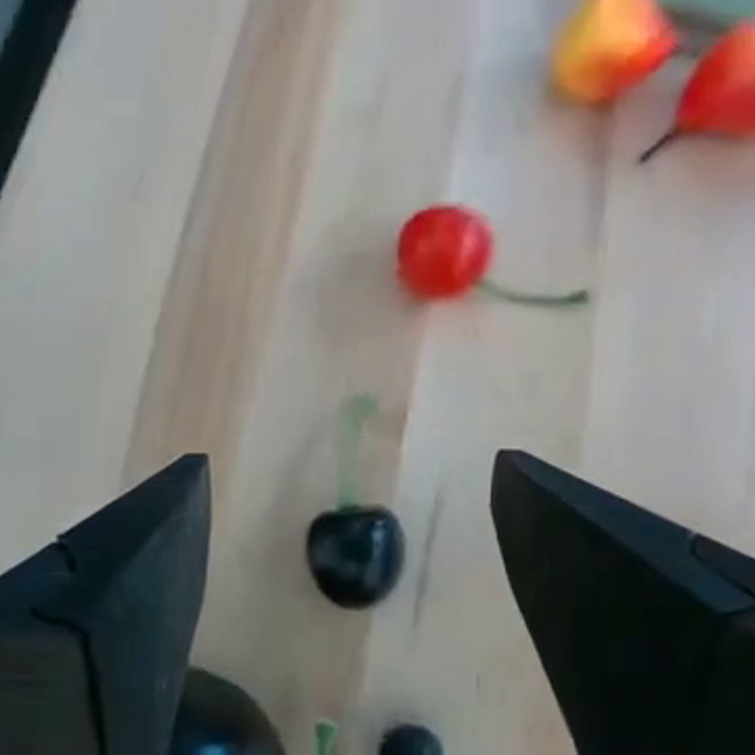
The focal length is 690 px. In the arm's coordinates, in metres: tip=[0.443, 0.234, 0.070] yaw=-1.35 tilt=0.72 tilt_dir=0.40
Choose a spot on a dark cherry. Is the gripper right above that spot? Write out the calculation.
Dark cherry: pixel (355, 535)
Going straight down, the gripper lands at: (383, 535)
Gap right in the image ~ -0.007 m
Gap up in the image ~ 0.000 m
Image right, in the arm's axes = (cos(yaw), sin(yaw)) = (cos(-1.35), sin(-1.35)) = (0.219, -0.976)
Image up, in the arm's axes = (-sin(yaw), cos(yaw)) = (0.976, 0.219)
Move = gap right * image right + gap up * image up = -0.007 * (0.219, -0.976) + 0.000 * (0.976, 0.219) = (-0.002, 0.007) m
New position = tip + move = (0.443, 0.234) + (-0.002, 0.007) = (0.441, 0.241) m
Length of the move = sqrt((-0.002)**2 + 0.007**2) = 0.007 m
Lined up (within 0.02 m)? 0.007 < 0.02, so yes
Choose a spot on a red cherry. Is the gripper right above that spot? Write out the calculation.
Red cherry: pixel (447, 233)
Going straight down, the gripper lands at: (383, 535)
Gap right in the image ~ 0.019 m
Gap up in the image ~ 0.077 m
Image right, in the arm's axes = (cos(yaw), sin(yaw)) = (cos(-1.35), sin(-1.35)) = (0.219, -0.976)
Image up, in the arm's axes = (-sin(yaw), cos(yaw)) = (0.976, 0.219)
Move = gap right * image right + gap up * image up = 0.019 * (0.219, -0.976) + 0.077 * (0.976, 0.219) = (0.079, -0.002) m
New position = tip + move = (0.443, 0.234) + (0.079, -0.002) = (0.522, 0.232) m
Length of the move = sqrt(0.079**2 + (-0.002)**2) = 0.079 m
Lined up (within 0.02 m)? 0.079 >= 0.02, so no
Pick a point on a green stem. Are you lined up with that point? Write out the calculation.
Green stem: pixel (537, 300)
Going straight down, the gripper lands at: (383, 535)
Gap right in the image ~ 0.045 m
Gap up in the image ~ 0.067 m
Image right, in the arm's axes = (cos(yaw), sin(yaw)) = (cos(-1.35), sin(-1.35)) = (0.219, -0.976)
Image up, in the arm's axes = (-sin(yaw), cos(yaw)) = (0.976, 0.219)
Move = gap right * image right + gap up * image up = 0.045 * (0.219, -0.976) + 0.067 * (0.976, 0.219) = (0.075, -0.029) m
New position = tip + move = (0.443, 0.234) + (0.075, -0.029) = (0.518, 0.205) m
Length of the move = sqrt(0.075**2 + (-0.029)**2) = 0.080 m
Lined up (within 0.02 m)? 0.080 >= 0.02, so no
